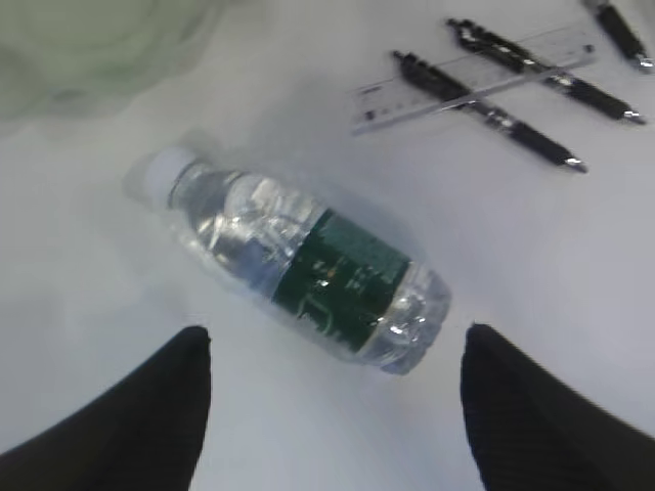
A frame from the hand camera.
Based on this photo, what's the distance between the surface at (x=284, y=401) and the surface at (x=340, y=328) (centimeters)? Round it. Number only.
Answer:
7
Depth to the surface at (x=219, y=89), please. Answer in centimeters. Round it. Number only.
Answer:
32
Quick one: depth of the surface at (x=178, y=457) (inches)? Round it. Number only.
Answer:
4
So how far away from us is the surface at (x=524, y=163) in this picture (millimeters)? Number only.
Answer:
324
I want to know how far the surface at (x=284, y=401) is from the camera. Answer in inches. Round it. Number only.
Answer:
12
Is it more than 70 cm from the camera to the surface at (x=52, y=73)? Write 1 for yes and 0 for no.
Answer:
0
